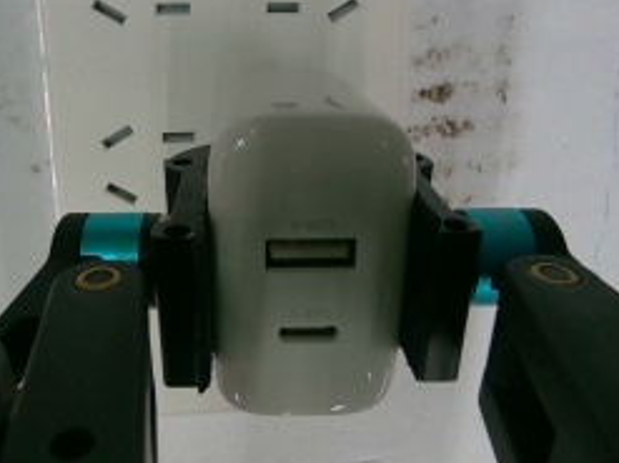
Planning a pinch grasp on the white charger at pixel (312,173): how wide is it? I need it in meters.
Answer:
Somewhere near 0.031 m.
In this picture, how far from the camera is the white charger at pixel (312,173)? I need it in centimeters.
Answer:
I'd estimate 8.4 cm.
